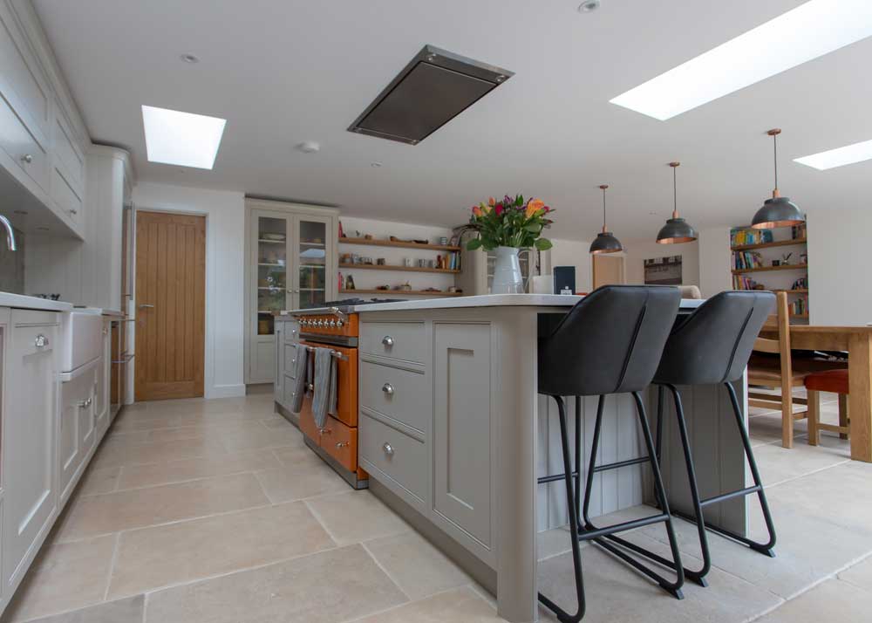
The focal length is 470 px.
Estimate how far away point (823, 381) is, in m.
3.080
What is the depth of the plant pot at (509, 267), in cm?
180.0
